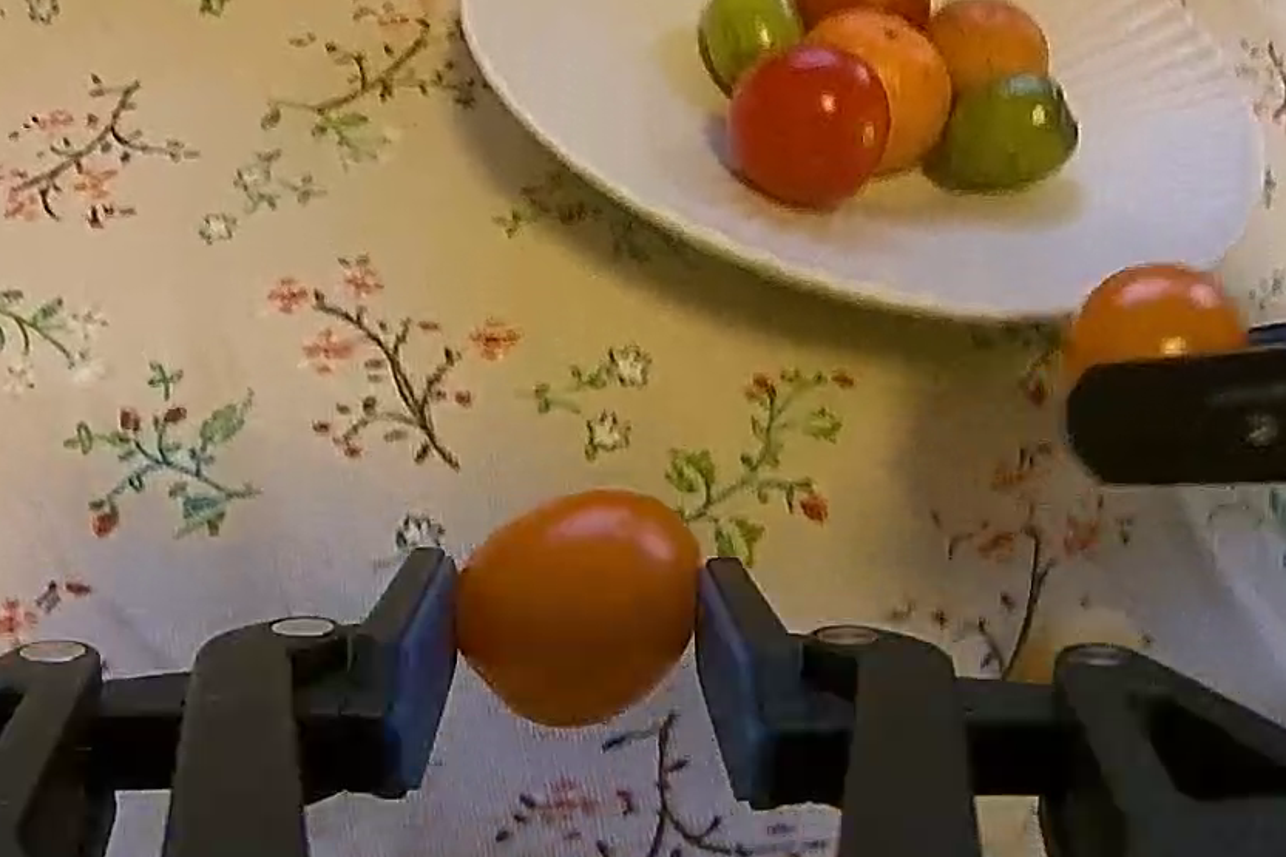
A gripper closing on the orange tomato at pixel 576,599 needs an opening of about 34 millimetres.
